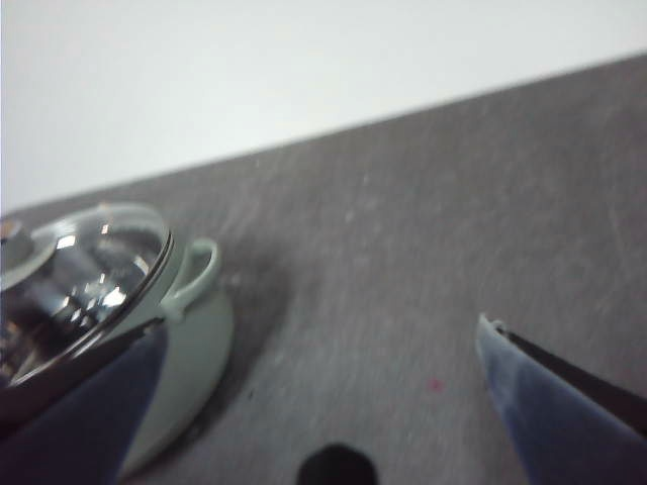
- how far is the surface at <506, 295> from the surface at <466, 269> in real life
- 2.0 in.
- How far back from the lens is the surface at <466, 269>?
- 17.0 in.
- Between the surface at <350, 250> and the surface at <570, 96>, which is at greater depth?
- The surface at <570, 96>.
- So how far is the surface at <562, 301> from the surface at <624, 252>?
- 3.0 in.
